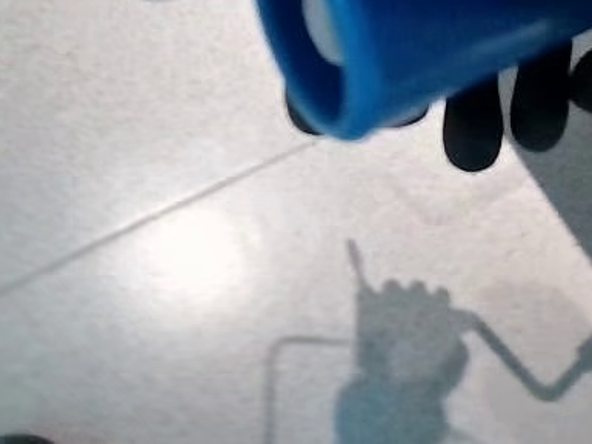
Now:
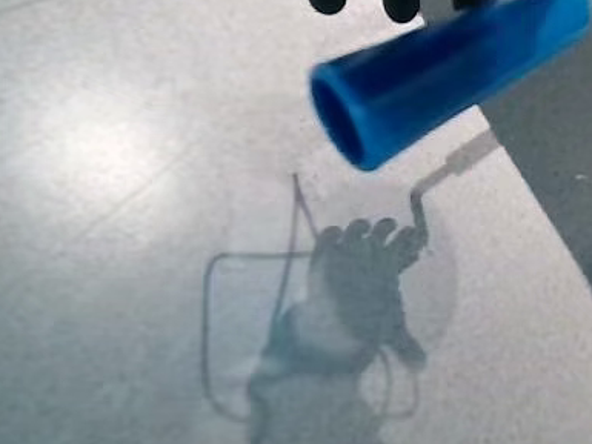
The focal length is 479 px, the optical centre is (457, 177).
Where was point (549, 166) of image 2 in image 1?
out of view
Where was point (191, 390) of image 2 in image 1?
out of view
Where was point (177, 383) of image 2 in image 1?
out of view
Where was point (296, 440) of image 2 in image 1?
out of view
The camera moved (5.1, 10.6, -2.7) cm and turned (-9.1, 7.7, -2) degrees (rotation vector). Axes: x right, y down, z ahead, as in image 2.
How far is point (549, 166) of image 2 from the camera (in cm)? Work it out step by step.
Match in image 1: out of view, so can't triangulate
Depth by eye ≈ 52.5 cm
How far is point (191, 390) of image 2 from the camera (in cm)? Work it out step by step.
Match in image 1: out of view, so can't triangulate
Depth by eye ≈ 35.5 cm
